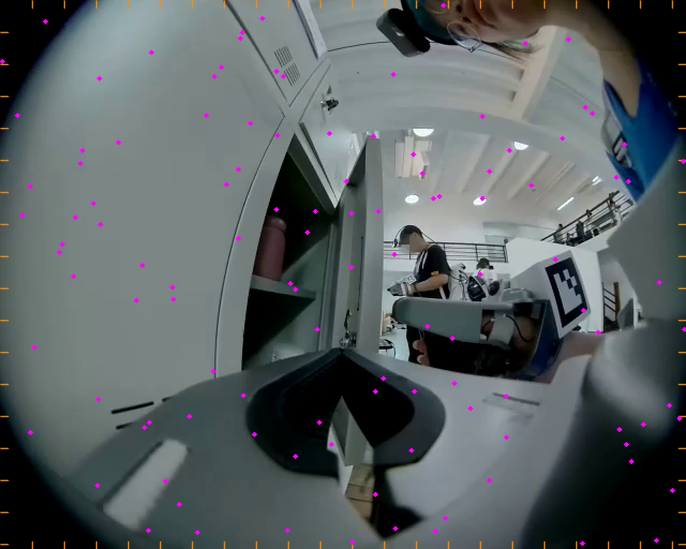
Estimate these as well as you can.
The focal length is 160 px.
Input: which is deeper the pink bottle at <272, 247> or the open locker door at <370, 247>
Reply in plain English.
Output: The pink bottle is farther.
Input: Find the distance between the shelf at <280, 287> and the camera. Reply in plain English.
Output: Looks like 10.7 inches.
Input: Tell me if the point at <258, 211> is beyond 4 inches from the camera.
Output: yep
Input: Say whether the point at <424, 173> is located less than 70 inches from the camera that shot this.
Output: nope
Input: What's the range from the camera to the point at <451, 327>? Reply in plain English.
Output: 4.3 inches or so.
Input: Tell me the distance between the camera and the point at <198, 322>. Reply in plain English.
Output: 3.7 inches or so.
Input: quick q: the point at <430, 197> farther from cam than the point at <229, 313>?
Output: yep
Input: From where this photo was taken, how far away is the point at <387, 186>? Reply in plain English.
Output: The camera is 202.3 inches from the point at <387, 186>.
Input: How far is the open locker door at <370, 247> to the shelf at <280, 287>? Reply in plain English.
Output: Approximately 7.1 inches.
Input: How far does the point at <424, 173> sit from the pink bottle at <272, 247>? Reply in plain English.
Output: 216.7 inches or so.
